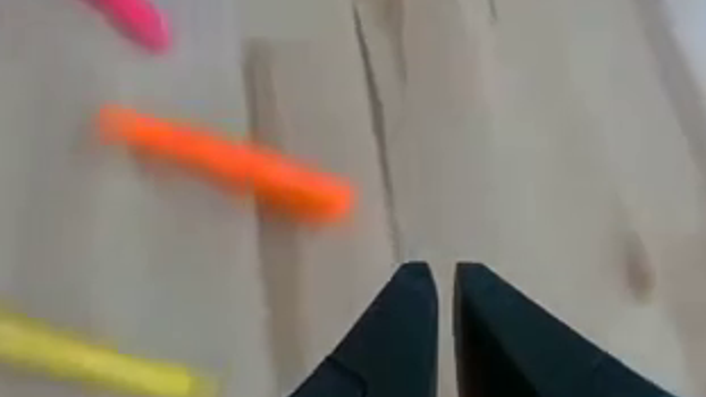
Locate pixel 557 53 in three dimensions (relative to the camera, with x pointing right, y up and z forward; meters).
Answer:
(0.080, 0.057, 0.284)

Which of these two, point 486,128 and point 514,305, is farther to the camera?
point 486,128

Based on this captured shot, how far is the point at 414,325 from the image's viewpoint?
0.272 feet

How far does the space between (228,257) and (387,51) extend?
0.320 ft

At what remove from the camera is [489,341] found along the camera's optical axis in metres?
0.084

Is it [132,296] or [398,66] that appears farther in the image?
[398,66]

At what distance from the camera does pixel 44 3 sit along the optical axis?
0.863 ft

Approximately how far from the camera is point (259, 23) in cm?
27.2

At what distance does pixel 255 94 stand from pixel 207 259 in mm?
62

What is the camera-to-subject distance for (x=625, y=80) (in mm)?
283

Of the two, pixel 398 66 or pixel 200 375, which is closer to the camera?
pixel 200 375

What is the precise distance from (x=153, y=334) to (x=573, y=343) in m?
0.169

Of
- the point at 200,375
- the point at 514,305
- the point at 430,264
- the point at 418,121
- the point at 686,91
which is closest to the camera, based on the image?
the point at 514,305

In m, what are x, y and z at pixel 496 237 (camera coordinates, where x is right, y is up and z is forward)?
(0.049, -0.013, 0.250)

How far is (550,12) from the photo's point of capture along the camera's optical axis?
29.1 centimetres

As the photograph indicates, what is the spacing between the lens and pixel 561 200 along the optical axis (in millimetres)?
259

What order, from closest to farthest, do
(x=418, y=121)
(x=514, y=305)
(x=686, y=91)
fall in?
(x=514, y=305)
(x=418, y=121)
(x=686, y=91)

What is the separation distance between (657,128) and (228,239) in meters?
0.165

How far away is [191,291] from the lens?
0.756 ft

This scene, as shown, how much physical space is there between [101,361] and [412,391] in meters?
0.166

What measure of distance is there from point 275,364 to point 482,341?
0.147 metres

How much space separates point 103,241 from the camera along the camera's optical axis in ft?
0.764

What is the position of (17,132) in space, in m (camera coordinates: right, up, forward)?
(-0.108, 0.021, 0.243)
